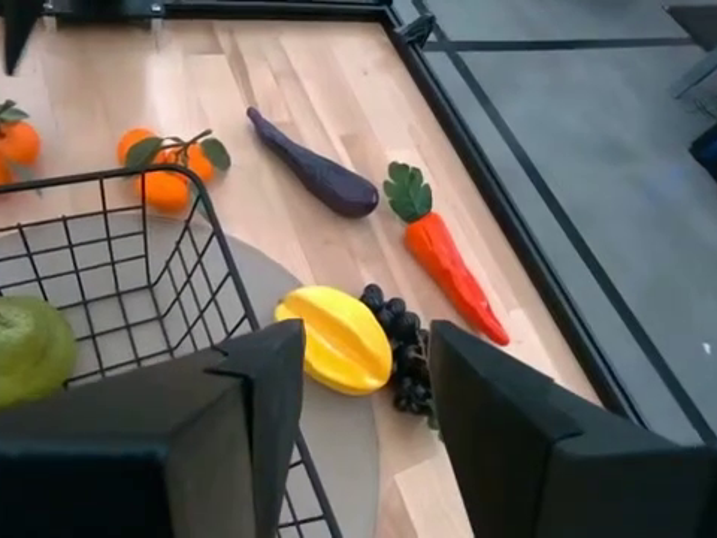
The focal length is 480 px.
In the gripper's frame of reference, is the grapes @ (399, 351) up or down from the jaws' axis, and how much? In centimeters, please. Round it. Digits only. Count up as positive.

-15

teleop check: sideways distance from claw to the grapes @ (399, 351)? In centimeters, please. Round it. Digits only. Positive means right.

+6

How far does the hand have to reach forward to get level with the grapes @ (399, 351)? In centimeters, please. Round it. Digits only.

25

